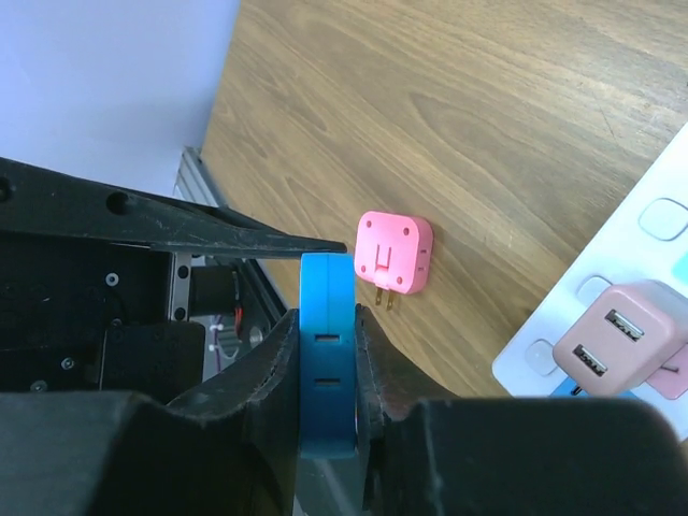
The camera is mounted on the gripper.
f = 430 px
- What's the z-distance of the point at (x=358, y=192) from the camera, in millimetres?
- 365 mm.
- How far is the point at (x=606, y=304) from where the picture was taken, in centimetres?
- 14.9 cm.
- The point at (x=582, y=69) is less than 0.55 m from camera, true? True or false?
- True.
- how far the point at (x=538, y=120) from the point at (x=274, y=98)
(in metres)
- 0.315 m.
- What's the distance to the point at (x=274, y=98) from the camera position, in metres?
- 0.473 m.
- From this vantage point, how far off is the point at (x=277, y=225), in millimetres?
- 471 mm.
